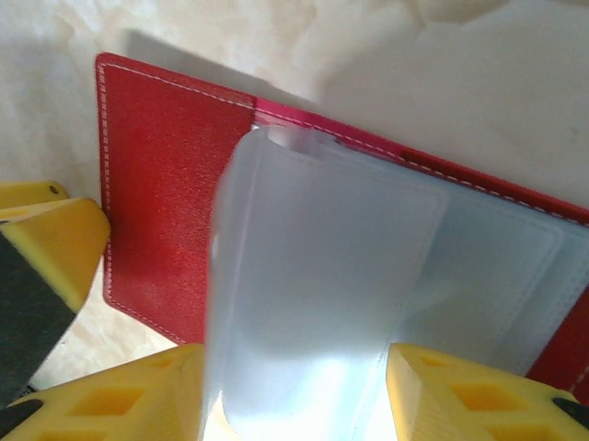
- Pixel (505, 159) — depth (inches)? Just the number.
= 3.1
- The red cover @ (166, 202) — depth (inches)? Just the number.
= 5.0
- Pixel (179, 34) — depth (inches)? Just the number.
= 4.4
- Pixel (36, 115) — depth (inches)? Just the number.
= 6.6
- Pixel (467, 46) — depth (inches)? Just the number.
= 3.0
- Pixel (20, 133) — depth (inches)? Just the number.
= 7.1
